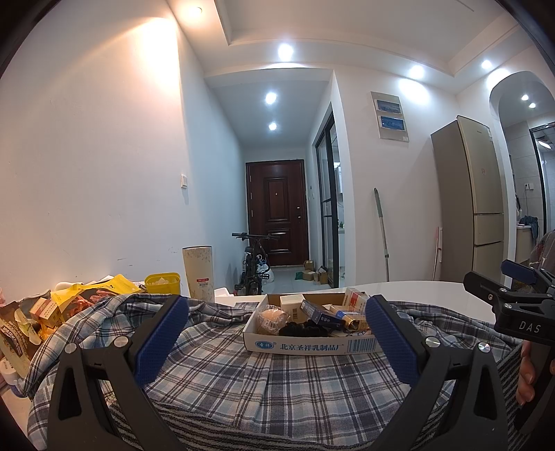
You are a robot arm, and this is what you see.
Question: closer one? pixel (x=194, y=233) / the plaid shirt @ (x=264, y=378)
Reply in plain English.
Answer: Between pixel (x=194, y=233) and the plaid shirt @ (x=264, y=378), the one that comes first in depth is the plaid shirt @ (x=264, y=378).

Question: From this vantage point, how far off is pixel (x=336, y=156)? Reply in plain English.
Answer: Pixel (x=336, y=156) lies at roughly 255.2cm from the camera.

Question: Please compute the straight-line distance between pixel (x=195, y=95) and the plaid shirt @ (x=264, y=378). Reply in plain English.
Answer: Measured in 3D, the distance from pixel (x=195, y=95) to the plaid shirt @ (x=264, y=378) is 195.2cm.

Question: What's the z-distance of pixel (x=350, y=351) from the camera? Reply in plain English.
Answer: The z-distance from the camera to pixel (x=350, y=351) is 29.5cm.

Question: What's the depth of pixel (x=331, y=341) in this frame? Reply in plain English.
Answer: From the viewpoint of this photo, pixel (x=331, y=341) is 29.7cm away.

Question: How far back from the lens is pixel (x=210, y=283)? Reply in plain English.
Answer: Along the camera's viewing axis, pixel (x=210, y=283) is 54.0cm out.

